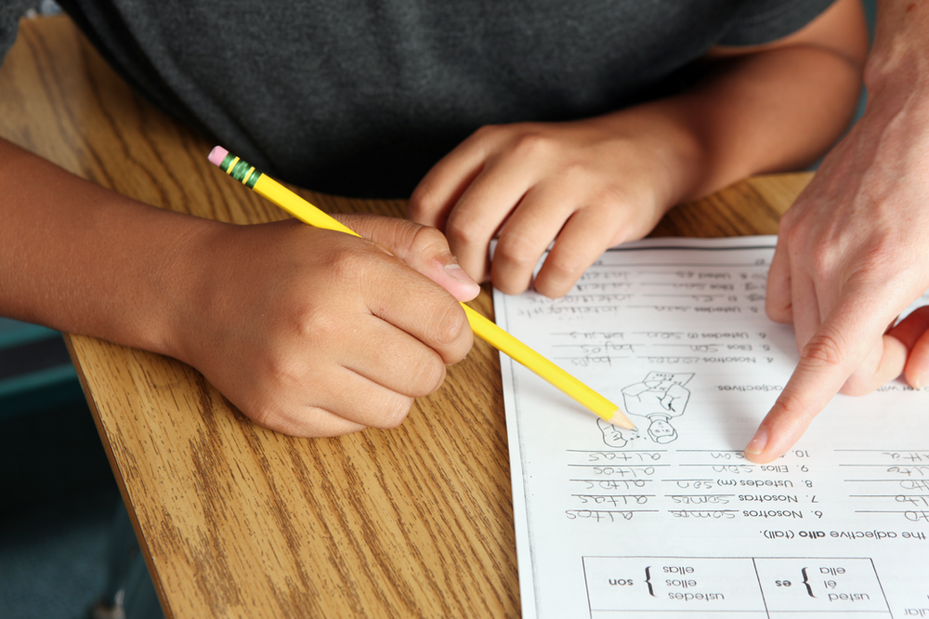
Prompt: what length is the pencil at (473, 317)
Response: 17.5 cm

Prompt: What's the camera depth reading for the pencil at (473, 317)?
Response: 31.9 cm

